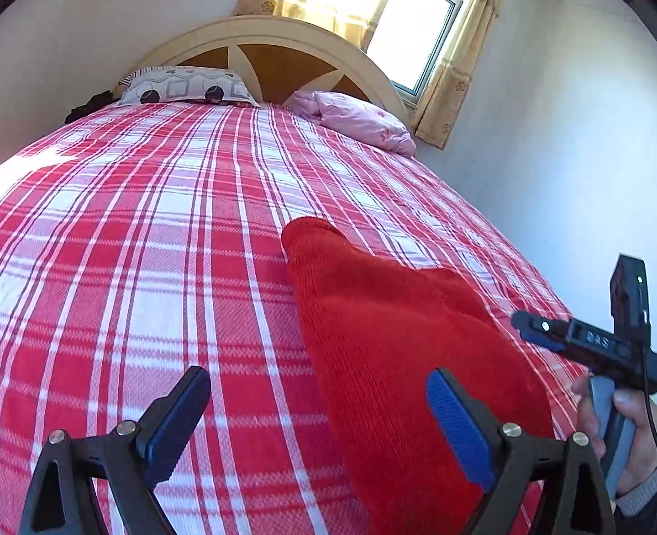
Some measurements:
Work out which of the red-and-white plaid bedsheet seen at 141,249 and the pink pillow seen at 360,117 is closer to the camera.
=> the red-and-white plaid bedsheet
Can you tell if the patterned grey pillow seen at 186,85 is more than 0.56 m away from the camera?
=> yes
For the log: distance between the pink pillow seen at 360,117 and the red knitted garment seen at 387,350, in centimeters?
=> The distance is about 120.5 cm.
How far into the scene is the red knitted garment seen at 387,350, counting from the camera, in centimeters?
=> Looks like 16.4 cm.
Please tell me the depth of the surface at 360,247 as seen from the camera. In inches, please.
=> Close to 13.8 in.
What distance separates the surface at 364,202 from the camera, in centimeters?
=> I'd say 49.9 cm.
